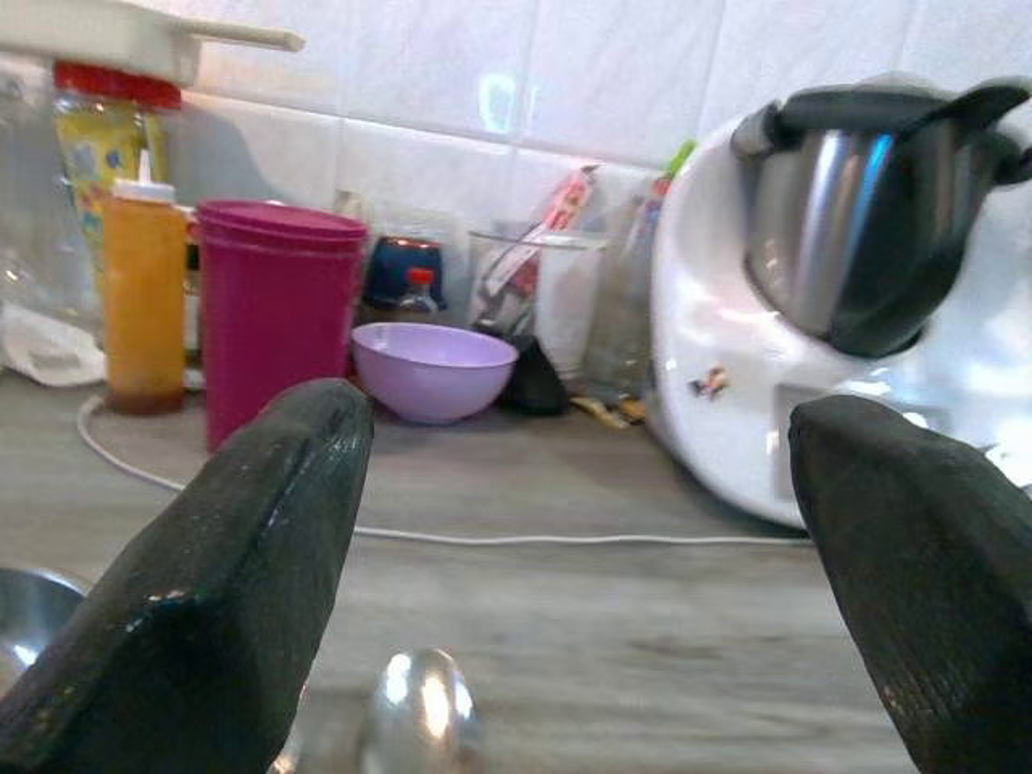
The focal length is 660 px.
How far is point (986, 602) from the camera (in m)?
0.061
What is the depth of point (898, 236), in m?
0.452
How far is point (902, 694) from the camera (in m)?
0.073
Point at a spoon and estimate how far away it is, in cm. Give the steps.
Position in the image: (415, 710)
Edge pixels: (368, 711), (474, 711)
Span in the image = 474 - 368 = 106 px
Actual span ~ 3.8 cm
Depth = focal length * actual span / span in the image = 660 * 3.8 / 106 = 23.7 cm
